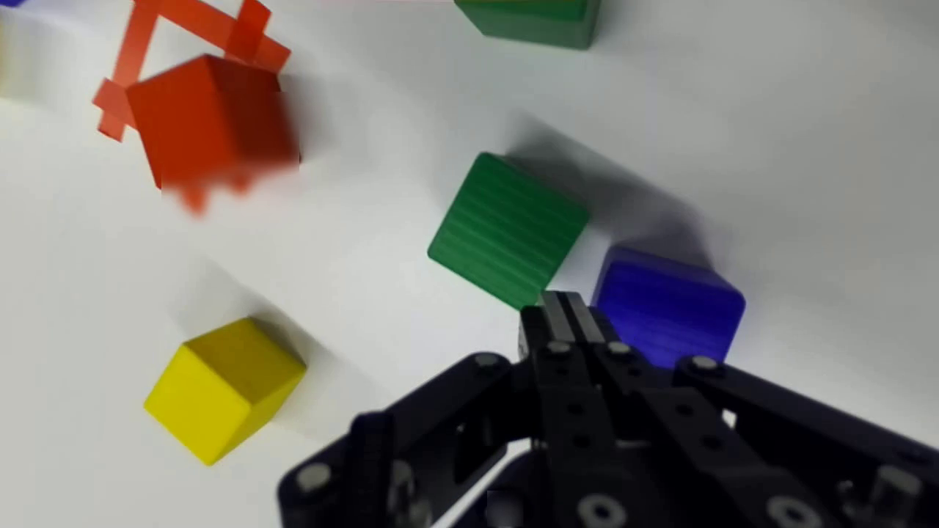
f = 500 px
**Question:** Which way, right or left, would the blue cube located at [668, 308] travel in the picture if someone kicked it straight away from the red tape grid located at [201, 22]?
**Answer:** right

**Question:** Does nudging the green cube located at [509, 230] on its left side, as the camera sees it, move it farther or closer, relative to the red tape grid located at [201, 22]?
**Answer:** farther

**Question:** Facing the camera, which way do I nudge the blue cube located at [668, 308] so it gets nearer the green cube located at [509, 230], my right or left?
**Answer:** right

**Question:** If this scene were split into depth-ordered layers for compositing, would the layer for the blue cube located at [668, 308] sit below the layer for the red tape grid located at [201, 22]?
**Answer:** no

